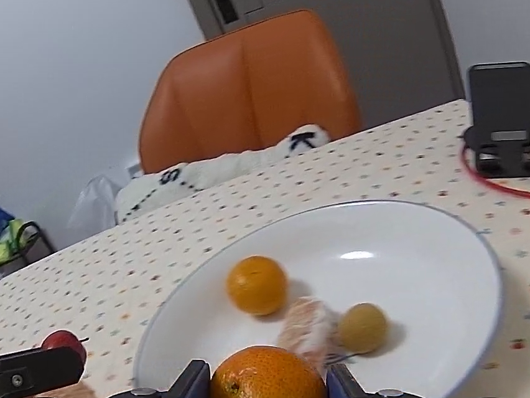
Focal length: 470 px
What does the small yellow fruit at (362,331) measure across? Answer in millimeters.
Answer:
About 27 millimeters
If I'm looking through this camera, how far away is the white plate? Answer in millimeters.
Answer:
About 274 millimeters
